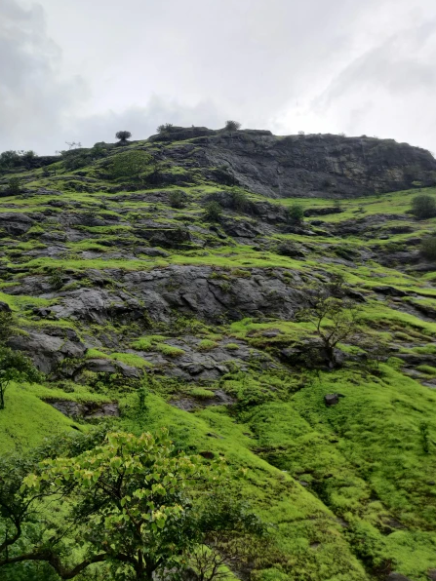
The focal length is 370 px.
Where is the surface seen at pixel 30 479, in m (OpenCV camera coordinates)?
(-4.14, 4.18, 7.96)

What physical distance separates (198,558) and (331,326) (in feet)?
141

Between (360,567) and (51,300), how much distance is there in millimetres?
44847

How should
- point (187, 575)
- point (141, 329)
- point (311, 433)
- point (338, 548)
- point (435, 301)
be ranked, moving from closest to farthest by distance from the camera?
point (187, 575) < point (338, 548) < point (311, 433) < point (141, 329) < point (435, 301)

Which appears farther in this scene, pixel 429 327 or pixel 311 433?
pixel 429 327

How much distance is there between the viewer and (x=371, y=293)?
7195 cm

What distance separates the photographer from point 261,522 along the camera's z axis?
47.8 feet

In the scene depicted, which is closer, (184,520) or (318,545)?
(184,520)

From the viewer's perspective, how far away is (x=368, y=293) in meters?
71.8

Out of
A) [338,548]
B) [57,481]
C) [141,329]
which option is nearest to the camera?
[57,481]

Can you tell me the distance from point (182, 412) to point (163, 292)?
91.1 ft

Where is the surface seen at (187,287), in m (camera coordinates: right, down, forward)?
(-5.03, -0.46, 61.22)

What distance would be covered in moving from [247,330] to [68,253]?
124 feet

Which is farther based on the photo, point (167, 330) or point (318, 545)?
point (167, 330)

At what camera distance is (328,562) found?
20.0 metres

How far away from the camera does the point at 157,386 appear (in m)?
37.9

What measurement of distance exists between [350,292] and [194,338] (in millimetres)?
34517

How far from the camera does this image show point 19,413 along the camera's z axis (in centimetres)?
2646

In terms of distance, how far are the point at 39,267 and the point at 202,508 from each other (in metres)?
56.7

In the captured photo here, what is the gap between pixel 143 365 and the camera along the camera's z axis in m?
41.1

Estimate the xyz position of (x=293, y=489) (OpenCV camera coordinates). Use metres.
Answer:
(5.26, 14.03, 25.51)

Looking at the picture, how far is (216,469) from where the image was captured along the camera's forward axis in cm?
952

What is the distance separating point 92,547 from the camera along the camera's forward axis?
9653mm
